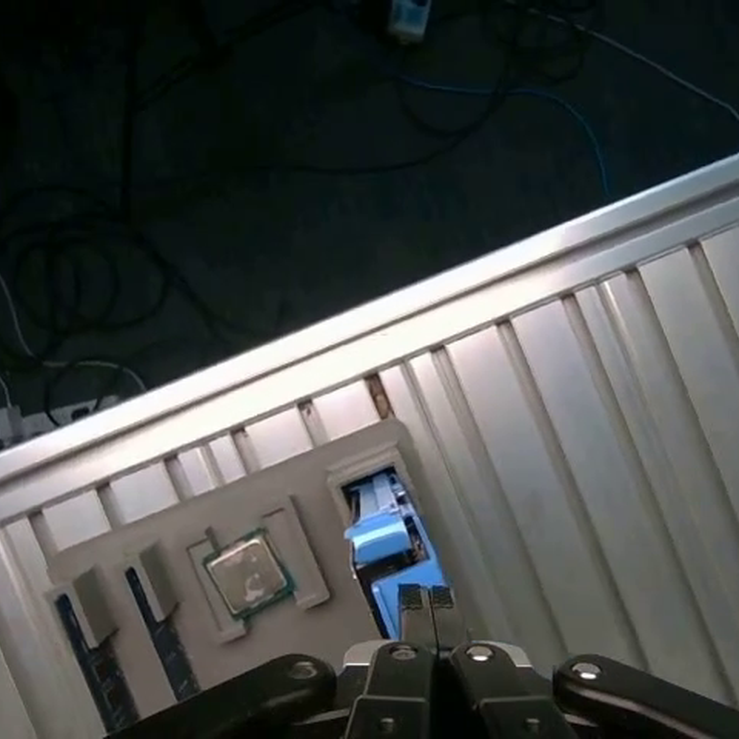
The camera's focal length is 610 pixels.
- Would a 0.57 inches slot accommodate the small square silver processor chip widthwise? Return a boolean.
- False
